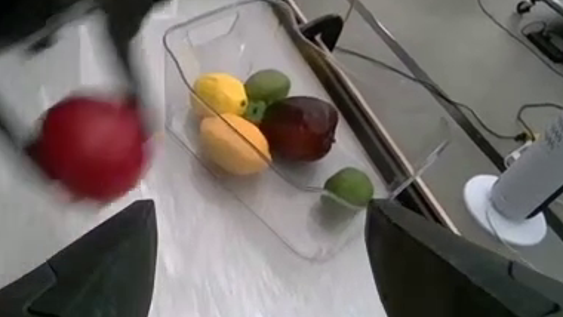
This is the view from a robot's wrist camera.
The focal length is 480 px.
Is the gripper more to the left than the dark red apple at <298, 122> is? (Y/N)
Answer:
Y
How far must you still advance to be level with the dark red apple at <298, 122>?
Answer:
37 centimeters
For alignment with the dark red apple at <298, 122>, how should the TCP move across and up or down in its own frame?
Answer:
right 7 centimeters / down 10 centimeters
